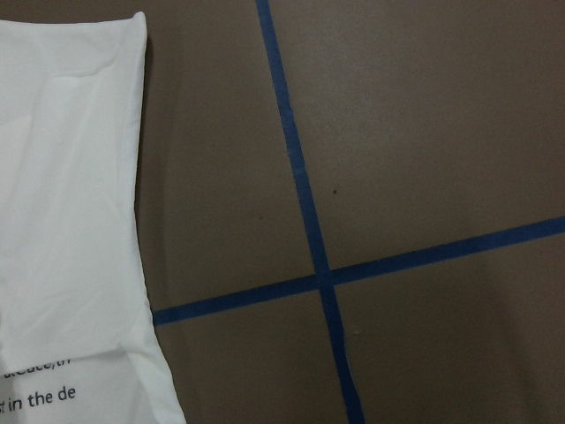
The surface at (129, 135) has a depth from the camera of 0.31 m.
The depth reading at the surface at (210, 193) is 0.30 m.
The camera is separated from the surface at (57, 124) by 0.33 m.
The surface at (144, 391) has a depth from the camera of 0.27 m.
